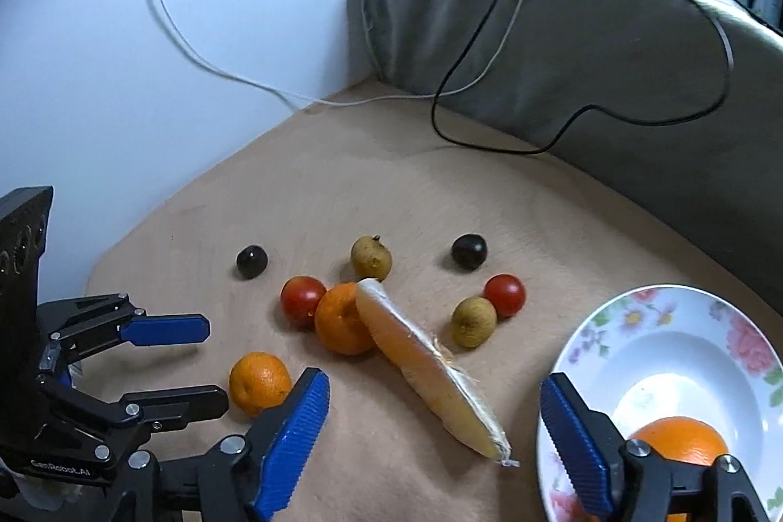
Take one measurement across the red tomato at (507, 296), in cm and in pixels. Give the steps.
Real span ≈ 2.5 cm
Opposite edges: (493, 276), (518, 310)
Span in the image = √((518 - 493)² + (310 - 276)²) = 42 px
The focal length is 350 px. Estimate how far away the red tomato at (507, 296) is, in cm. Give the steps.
Distance from the camera = focal length × real span / span in the image = 350 × 2.5 / 42 = 20.8 cm
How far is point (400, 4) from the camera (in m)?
0.294
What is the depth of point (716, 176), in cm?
18.4
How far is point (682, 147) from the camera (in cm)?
19.6
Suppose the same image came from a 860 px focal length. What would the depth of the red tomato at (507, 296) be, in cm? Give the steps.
Distance from the camera = focal length × real span / span in the image = 860 × 2.5 / 42 = 51.2 cm
